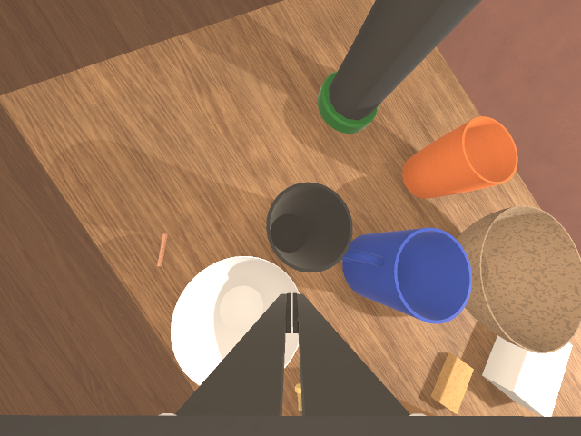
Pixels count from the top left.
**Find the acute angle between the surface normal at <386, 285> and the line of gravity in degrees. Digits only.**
90

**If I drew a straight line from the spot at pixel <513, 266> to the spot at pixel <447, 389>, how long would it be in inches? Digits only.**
7.9

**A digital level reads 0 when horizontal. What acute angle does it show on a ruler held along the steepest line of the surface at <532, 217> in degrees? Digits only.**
78

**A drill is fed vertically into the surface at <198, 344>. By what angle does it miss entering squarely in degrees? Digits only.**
53

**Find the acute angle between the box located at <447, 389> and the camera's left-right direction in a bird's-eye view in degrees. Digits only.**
55

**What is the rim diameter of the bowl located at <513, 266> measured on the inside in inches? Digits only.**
6.4

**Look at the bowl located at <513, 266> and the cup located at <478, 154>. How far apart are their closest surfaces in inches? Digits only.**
1.3

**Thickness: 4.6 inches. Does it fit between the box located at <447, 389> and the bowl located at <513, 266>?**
no

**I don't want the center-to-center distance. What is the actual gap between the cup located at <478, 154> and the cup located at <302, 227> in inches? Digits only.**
6.1

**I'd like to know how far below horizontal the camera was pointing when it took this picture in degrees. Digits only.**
75

